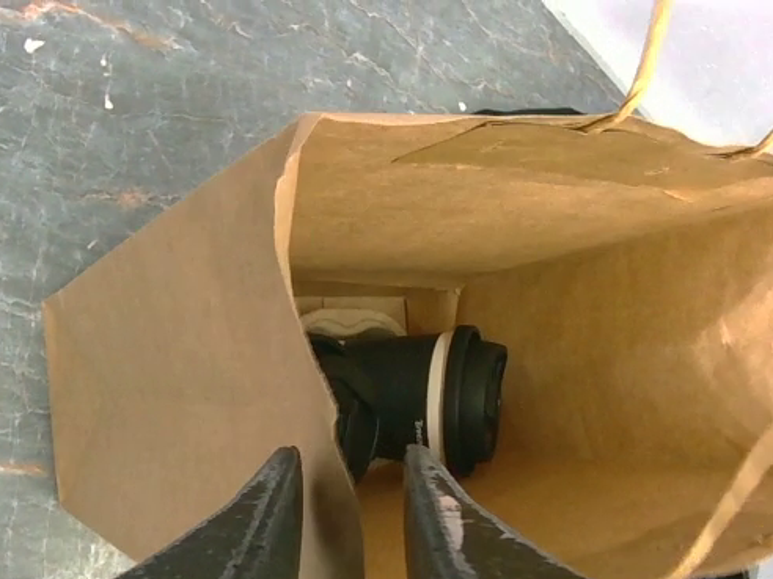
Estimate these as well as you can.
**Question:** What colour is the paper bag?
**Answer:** The paper bag is brown.

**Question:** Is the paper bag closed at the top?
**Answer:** No, the paper bag is open.

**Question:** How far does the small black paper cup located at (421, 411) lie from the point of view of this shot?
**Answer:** 36.8 cm

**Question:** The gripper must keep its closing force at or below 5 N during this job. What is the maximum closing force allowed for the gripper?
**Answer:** The maximum closing force allowed is 5 N.

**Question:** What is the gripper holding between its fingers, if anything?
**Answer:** The gripper is not holding anything between its fingers.

